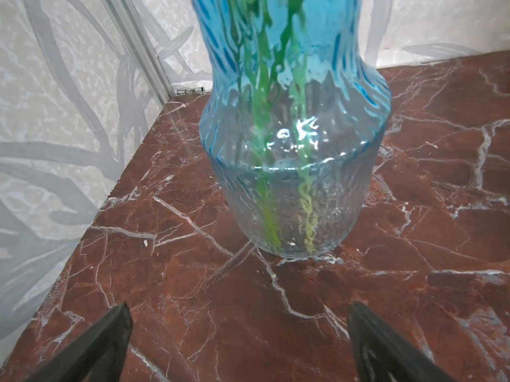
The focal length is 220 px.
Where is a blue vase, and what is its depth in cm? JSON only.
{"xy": [291, 167], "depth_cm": 11.1}
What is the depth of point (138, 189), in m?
0.299
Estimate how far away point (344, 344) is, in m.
0.152
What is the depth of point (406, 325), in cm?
14.9
